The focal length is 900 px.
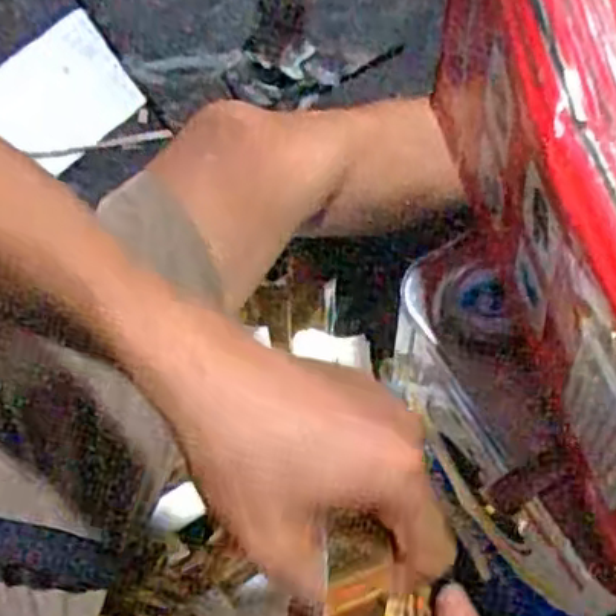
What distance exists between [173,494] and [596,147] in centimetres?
38.0

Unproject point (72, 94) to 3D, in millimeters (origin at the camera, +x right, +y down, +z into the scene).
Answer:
(-228, -206, 913)

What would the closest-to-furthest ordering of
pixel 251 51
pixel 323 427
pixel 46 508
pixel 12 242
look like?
pixel 323 427, pixel 12 242, pixel 46 508, pixel 251 51

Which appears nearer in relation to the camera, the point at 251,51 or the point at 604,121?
the point at 604,121

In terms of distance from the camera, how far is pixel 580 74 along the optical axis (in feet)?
1.137

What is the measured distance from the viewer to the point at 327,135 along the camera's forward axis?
0.670 meters

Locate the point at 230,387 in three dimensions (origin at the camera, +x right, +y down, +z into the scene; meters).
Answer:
(-0.028, 0.029, 0.324)

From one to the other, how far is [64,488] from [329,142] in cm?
30.8

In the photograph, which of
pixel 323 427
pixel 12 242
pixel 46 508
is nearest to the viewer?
pixel 323 427

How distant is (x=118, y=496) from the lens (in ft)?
1.796

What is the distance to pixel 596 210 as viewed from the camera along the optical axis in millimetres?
326

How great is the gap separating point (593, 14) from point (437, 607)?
0.771ft

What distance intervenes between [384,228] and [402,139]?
6.9 centimetres

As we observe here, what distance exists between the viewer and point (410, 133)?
660mm

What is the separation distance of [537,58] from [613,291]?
0.099 m

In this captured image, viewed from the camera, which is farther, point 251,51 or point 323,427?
point 251,51

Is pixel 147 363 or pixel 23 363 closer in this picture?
pixel 147 363

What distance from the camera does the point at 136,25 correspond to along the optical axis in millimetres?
939

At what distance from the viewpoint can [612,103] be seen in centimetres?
34.3

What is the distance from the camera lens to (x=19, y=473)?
0.538m

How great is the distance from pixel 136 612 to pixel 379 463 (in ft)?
1.295

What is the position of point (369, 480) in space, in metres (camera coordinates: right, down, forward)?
(0.022, 0.062, 0.318)

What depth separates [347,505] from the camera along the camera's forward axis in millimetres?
319
